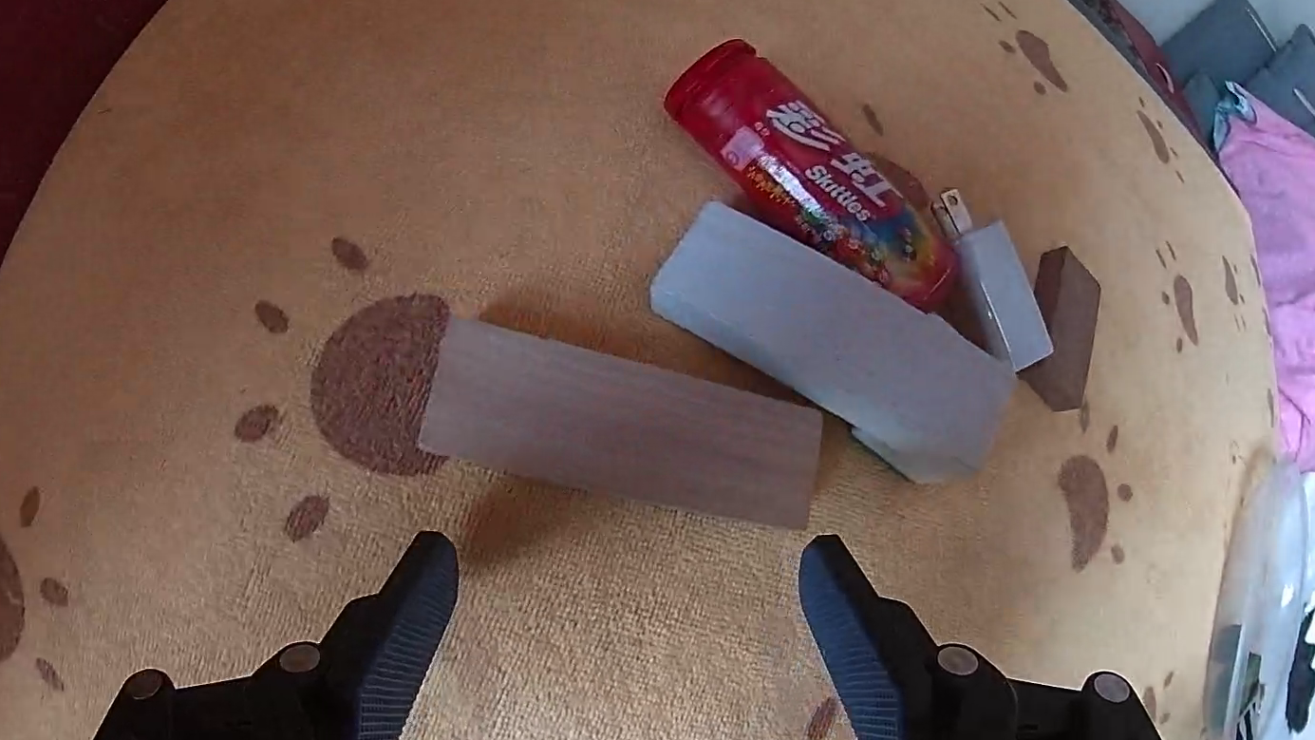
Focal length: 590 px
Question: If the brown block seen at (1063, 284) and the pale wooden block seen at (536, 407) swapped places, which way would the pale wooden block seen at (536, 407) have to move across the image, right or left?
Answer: right

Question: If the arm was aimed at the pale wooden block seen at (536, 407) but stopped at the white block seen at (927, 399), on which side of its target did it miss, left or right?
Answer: right

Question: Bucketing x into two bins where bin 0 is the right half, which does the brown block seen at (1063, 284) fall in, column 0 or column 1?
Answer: column 0

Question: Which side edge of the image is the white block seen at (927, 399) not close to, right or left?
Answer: left

